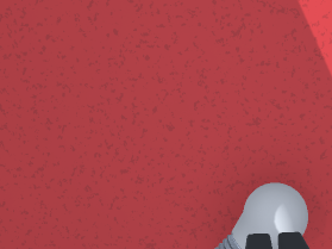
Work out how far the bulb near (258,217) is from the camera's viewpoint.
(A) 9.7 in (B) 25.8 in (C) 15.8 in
(A)
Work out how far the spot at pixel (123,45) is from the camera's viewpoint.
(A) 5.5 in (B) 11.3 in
(B)
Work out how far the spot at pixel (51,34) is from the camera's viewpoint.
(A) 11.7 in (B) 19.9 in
(A)
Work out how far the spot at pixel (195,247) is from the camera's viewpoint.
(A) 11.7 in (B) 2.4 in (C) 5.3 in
(A)
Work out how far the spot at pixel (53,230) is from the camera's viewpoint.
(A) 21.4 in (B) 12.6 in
(B)
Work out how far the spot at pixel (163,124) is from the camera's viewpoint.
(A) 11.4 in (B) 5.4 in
(A)
